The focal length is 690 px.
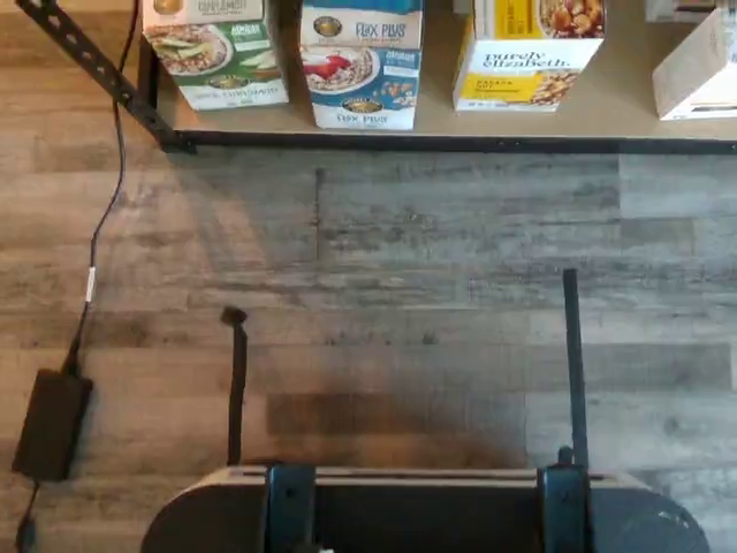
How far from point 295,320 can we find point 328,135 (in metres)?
0.256

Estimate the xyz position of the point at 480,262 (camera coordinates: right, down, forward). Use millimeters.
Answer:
(143, -38, 965)

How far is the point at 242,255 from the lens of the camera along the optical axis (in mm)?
973

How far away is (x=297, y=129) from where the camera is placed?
0.909 metres

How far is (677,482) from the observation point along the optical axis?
36.55 inches

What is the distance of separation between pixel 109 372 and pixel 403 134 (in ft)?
1.692

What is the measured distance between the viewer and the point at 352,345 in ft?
3.140

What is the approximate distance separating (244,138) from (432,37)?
285 mm

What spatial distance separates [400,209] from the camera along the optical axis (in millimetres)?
974

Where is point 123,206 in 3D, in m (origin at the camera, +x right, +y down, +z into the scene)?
(-0.360, -0.116, 0.987)

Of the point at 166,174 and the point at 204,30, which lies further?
the point at 166,174

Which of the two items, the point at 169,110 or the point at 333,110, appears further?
the point at 169,110

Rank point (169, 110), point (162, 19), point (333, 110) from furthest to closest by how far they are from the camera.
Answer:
point (169, 110)
point (333, 110)
point (162, 19)

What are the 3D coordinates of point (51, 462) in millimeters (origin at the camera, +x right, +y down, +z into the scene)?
(-435, 230, 929)

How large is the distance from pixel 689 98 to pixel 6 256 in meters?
0.923

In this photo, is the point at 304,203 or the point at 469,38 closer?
the point at 469,38

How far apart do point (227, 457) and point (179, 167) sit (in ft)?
1.348

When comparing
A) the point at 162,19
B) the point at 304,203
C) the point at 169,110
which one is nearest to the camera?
the point at 162,19

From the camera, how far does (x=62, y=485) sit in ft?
3.095

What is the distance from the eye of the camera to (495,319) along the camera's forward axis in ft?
3.136

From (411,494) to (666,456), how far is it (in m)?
0.487

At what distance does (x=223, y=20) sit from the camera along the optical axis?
71.0 cm

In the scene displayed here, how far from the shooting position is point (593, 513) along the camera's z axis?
59.6 cm
